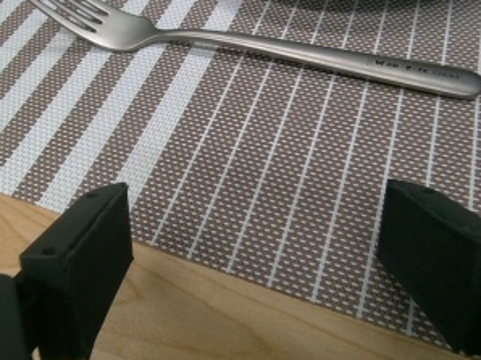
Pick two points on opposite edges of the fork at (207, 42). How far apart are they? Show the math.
Real size ≈ 17.6 cm
Edge pixels: (34, 5), (464, 98)
Apparent size = √((464 - 34)² + (98 - 5)²) = 440 px
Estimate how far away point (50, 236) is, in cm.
6.6
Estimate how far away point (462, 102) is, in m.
0.126
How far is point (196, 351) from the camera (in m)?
0.097
